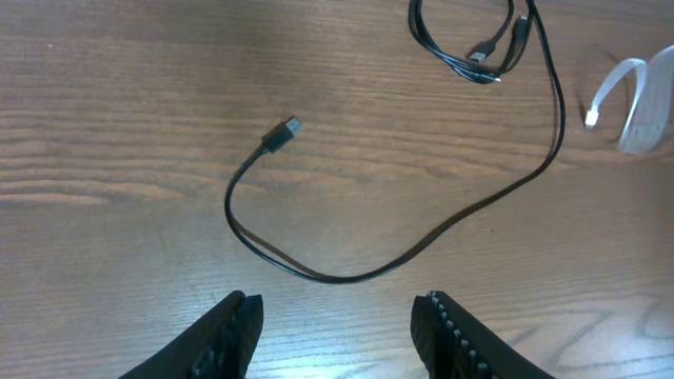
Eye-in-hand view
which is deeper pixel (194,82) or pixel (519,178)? pixel (519,178)
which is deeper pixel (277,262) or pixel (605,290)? pixel (605,290)
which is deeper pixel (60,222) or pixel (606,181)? pixel (606,181)
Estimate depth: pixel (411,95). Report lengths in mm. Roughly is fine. 368
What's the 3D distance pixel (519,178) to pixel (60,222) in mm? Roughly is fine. 458
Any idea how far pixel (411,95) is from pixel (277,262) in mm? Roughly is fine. 223
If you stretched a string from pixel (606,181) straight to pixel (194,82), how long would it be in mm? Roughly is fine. 495
